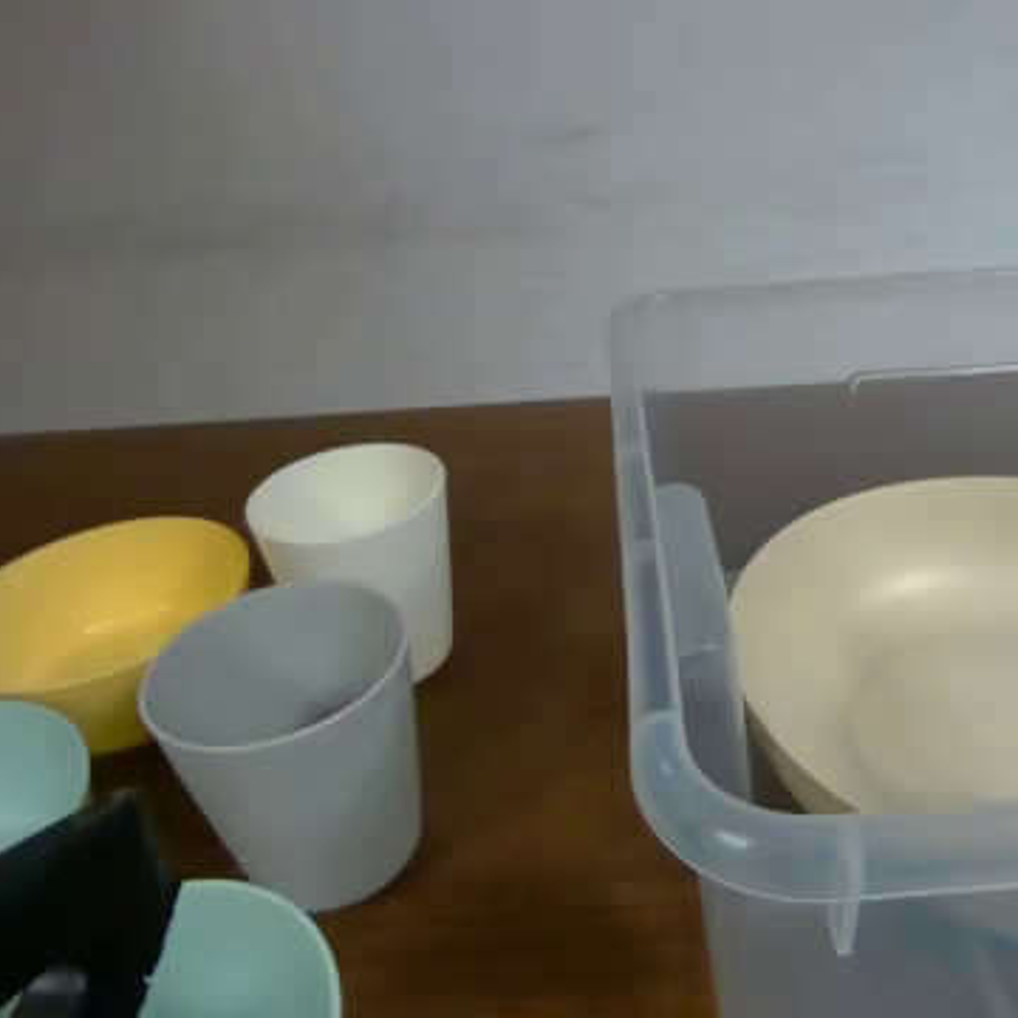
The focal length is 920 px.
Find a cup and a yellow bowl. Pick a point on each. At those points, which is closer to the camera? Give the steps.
Cup: pixel (275, 691), depth ≈ 29.9 cm
Yellow bowl: pixel (49, 637), depth ≈ 39.8 cm
Comparison: 29.9 < 39.8
Closer: cup
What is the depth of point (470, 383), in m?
0.632
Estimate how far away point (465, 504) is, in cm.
51.6
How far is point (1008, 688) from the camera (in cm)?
33.0
